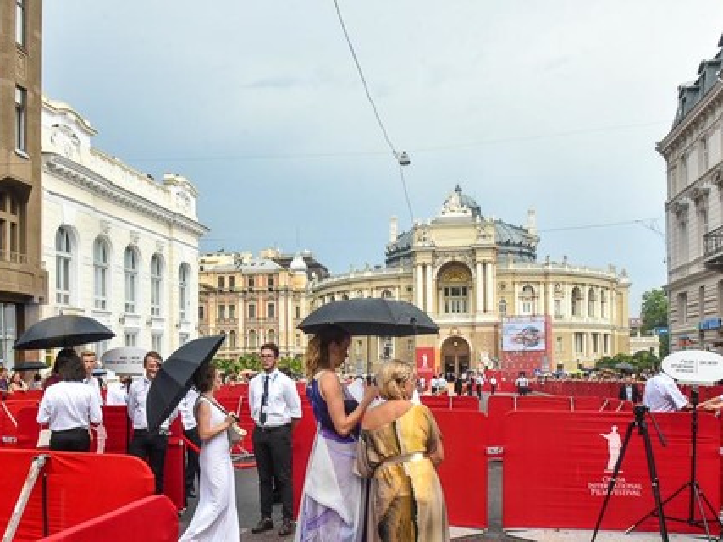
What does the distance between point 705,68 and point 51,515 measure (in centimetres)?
3838

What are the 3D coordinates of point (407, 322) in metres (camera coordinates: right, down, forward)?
(0.42, 0.48, 8.33)

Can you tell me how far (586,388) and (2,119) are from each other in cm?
2271

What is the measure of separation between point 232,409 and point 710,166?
87.3ft

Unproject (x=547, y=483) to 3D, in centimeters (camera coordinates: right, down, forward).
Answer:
(197, 225, 953)

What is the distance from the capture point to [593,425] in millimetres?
9482

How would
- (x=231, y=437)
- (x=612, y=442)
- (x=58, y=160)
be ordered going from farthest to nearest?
(x=58, y=160)
(x=612, y=442)
(x=231, y=437)

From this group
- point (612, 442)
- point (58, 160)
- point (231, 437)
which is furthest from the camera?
point (58, 160)

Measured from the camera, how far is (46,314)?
113 feet

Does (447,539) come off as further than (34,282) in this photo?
No

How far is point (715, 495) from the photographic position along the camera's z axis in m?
9.40

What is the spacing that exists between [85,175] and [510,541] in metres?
31.7

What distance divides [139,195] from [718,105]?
2667 cm

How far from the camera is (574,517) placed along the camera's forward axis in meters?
9.49

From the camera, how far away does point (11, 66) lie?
93.4 feet

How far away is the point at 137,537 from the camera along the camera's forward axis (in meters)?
4.78

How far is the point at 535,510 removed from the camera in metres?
9.55

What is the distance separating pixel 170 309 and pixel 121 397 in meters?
38.8

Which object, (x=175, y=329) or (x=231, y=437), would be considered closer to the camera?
(x=231, y=437)

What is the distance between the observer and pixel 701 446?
31.0ft

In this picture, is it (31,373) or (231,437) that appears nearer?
(231,437)

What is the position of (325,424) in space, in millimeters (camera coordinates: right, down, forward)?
(-254, 1094, 6404)

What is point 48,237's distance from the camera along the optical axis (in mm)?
35083
